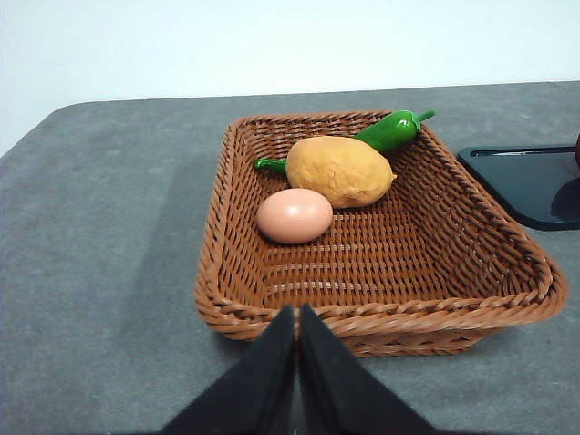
> Estimate depth: the point at x=463, y=224. In inches, please. Roughly is fine. Reply in plain English.
Approximately 12 inches.
> What depth does the camera see the point at x=194, y=227 at? In inches, please. Roughly is fine. Reply in plain English.
The depth is 15 inches.
> 3 inches — is the point at x=313, y=338 closer than that to the camera? Yes or no?
no
> which one closer to camera, the point at x=306, y=342 or the point at x=414, y=71? Reply in plain English.
Pretty sure it's the point at x=306, y=342.
